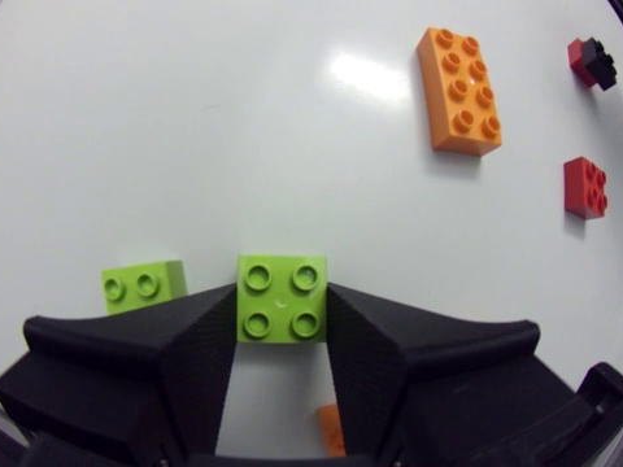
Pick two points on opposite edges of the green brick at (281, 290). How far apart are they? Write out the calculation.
Actual size ≈ 3.2 cm
Opposite edges: (281, 254), (281, 343)
Size in the image = 343 − 254 = 89 px
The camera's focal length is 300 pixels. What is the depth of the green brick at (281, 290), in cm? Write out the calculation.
Distance = focal length × actual size ÷ size in the image = 300 × 3.2 ÷ 89 = 10.8 cm
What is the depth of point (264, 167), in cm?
12.8
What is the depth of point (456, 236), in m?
0.120
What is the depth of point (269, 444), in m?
0.110
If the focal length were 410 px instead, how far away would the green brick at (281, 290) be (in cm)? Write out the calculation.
Distance = focal length × actual size ÷ size in the image = 410 × 3.2 ÷ 89 = 14.7 cm
